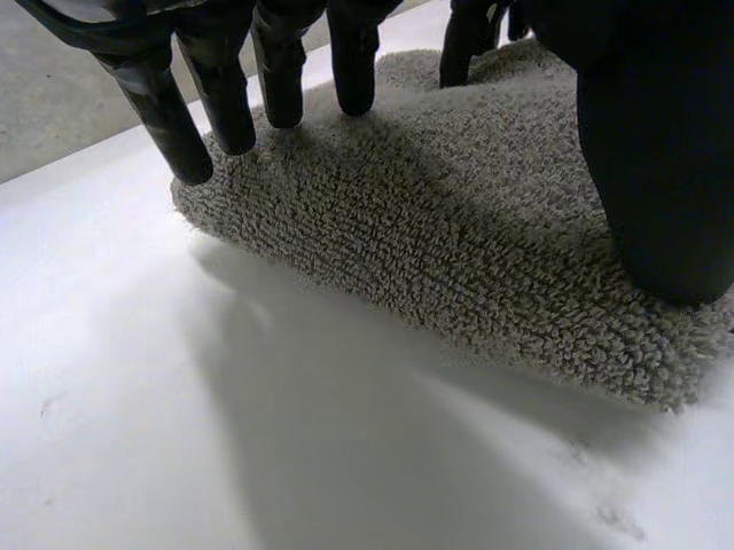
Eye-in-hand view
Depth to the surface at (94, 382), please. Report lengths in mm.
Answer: 200 mm
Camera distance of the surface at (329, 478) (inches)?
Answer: 6.0 in
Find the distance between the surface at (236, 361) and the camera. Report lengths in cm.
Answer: 19.5 cm
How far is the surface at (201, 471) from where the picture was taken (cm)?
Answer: 16.0 cm
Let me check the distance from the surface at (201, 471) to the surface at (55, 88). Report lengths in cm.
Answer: 58.3 cm
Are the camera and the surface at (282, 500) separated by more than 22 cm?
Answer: no
